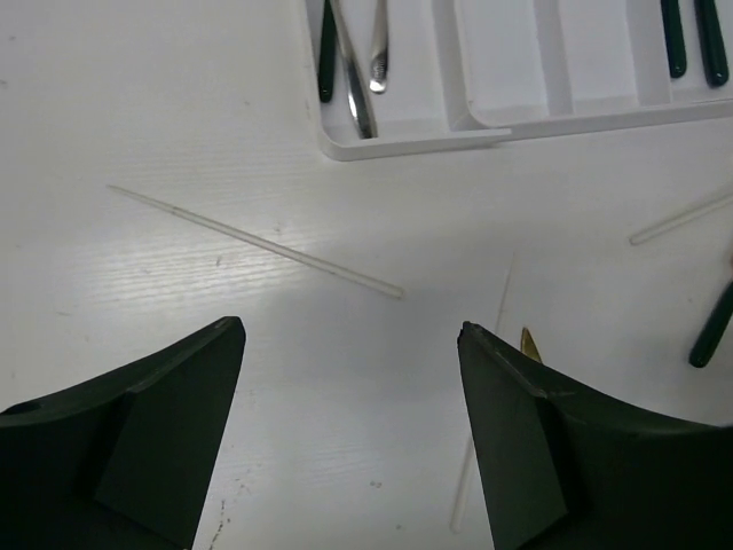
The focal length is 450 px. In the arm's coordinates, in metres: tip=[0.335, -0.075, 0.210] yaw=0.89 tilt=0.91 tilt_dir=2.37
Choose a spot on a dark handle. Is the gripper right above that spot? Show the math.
Dark handle: pixel (716, 325)
Going straight down, the gripper lands at: (328, 306)
Gap right in the image ≈ 0.328 m
Gap up in the image ≈ -0.015 m
Image right, in the arm's axes = (cos(yaw), sin(yaw)) = (cos(0.89), sin(0.89)) = (0.629, 0.777)
Image up, in the arm's axes = (-sin(yaw), cos(yaw)) = (-0.777, 0.629)
Move = gap right × image right + gap up × image up = 0.328 × (0.629, 0.777) + (-0.015) × (-0.777, 0.629) = (0.218, 0.245) m
New position = tip + move = (0.335, -0.075) + (0.218, 0.245) = (0.553, 0.170) m
Distance to move = √(0.218² + 0.245²) = 0.328 m
Lined up (within 0.02 m)? 0.328 ≥ 0.02, so no
